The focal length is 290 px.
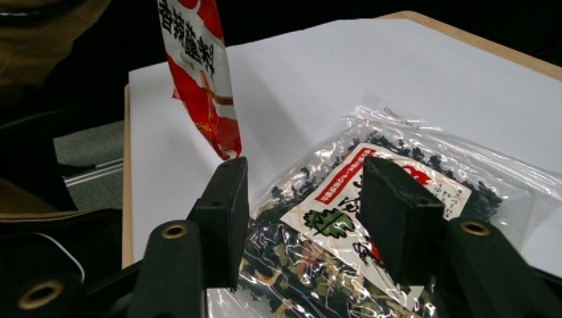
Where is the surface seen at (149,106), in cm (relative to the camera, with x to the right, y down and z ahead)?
(-18.0, -7.2, 39.4)

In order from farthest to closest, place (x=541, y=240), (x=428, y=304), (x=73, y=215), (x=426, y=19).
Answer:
(x=426, y=19) → (x=73, y=215) → (x=541, y=240) → (x=428, y=304)

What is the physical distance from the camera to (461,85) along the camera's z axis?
14.30 inches

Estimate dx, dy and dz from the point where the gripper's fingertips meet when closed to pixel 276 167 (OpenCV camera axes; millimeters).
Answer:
(-13, 2, 176)

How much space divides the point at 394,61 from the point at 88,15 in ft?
1.306

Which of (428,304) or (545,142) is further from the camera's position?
(545,142)

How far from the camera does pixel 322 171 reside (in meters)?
0.257

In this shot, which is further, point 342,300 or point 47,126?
point 47,126

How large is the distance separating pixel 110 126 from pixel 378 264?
5.448 feet

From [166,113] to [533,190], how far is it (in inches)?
15.58

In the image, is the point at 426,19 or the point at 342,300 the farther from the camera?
the point at 426,19

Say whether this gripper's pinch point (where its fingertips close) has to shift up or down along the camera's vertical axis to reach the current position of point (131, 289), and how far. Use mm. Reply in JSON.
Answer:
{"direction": "down", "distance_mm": 22}

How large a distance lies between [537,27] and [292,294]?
161.4 centimetres

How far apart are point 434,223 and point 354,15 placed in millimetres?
1428

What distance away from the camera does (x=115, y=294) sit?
6.1cm

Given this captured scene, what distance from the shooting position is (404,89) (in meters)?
0.368

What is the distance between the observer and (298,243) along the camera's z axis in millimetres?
198

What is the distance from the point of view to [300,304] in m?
0.173

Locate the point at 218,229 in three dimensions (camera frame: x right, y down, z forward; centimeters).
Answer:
(-1.5, 1.8, 7.1)

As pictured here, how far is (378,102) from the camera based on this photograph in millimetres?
351

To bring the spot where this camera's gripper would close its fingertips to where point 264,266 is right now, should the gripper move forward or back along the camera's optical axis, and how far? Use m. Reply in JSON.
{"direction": "forward", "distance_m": 0.081}

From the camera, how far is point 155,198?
27.6cm

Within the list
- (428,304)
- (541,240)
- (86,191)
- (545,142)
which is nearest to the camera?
(428,304)

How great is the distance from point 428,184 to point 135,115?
1.162ft

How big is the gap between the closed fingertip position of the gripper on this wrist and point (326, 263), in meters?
0.096

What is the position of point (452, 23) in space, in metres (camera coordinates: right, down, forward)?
(0.827, -0.653, 1.374)

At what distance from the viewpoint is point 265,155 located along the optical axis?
0.992ft
